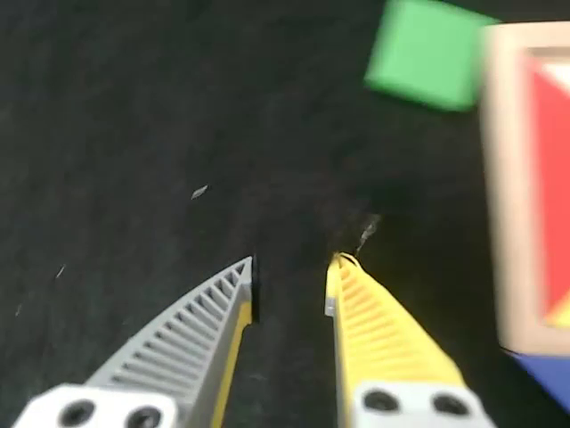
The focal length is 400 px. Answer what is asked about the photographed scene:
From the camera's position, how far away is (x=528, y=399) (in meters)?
0.148

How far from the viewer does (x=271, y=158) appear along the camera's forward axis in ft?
0.529

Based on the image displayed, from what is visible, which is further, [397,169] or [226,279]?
[397,169]

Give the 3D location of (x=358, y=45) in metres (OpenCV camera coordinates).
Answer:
(0.033, -0.065, 0.161)

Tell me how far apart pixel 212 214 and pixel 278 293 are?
41mm

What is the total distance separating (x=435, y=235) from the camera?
0.155 meters

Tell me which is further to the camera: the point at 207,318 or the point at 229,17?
the point at 229,17

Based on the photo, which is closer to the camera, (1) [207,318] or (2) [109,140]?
(1) [207,318]

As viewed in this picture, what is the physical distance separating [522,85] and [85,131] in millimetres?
172

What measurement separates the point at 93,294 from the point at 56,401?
0.099m

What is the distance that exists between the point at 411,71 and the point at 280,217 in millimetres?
74

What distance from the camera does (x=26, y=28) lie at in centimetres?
17.3

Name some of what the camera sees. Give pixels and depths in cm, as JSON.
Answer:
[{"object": "tray", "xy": [507, 178], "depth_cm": 15.0}, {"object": "green square", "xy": [423, 53], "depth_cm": 15.1}]

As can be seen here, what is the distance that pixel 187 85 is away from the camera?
6.52 inches

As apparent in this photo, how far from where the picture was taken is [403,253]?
15.5cm

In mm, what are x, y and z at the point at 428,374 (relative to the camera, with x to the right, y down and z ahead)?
(31, 34, 83)

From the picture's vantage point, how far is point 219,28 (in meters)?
0.166

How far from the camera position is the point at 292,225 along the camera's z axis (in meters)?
0.159
